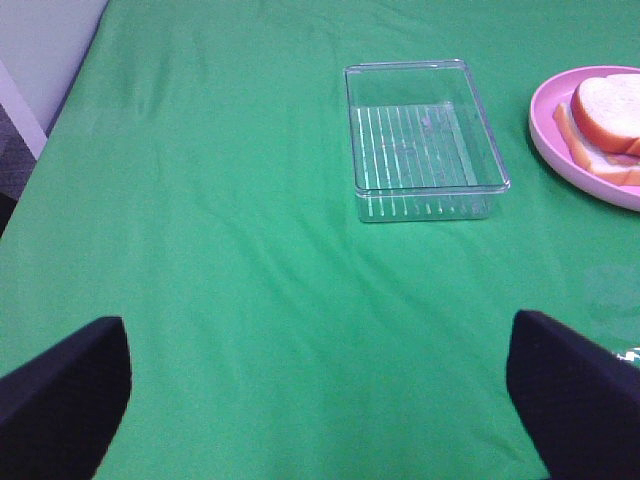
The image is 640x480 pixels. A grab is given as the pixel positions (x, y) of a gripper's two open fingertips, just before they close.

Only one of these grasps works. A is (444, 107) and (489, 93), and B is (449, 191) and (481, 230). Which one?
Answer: A

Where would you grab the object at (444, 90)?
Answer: [[450, 125], [486, 103]]

